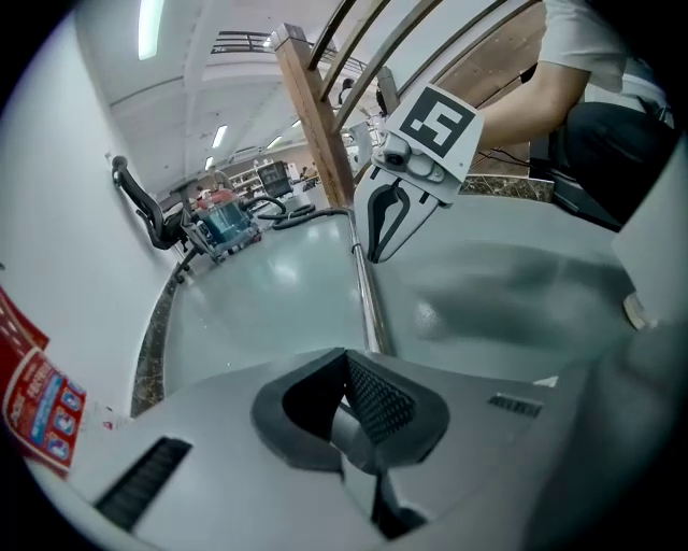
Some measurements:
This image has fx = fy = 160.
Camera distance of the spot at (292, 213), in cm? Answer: 121.1 centimetres
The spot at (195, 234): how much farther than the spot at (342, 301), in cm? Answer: 45.2 centimetres
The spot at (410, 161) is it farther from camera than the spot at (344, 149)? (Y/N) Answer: N
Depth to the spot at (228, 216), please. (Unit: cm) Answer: 96.3 centimetres
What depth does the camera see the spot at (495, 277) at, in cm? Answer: 28.5 centimetres
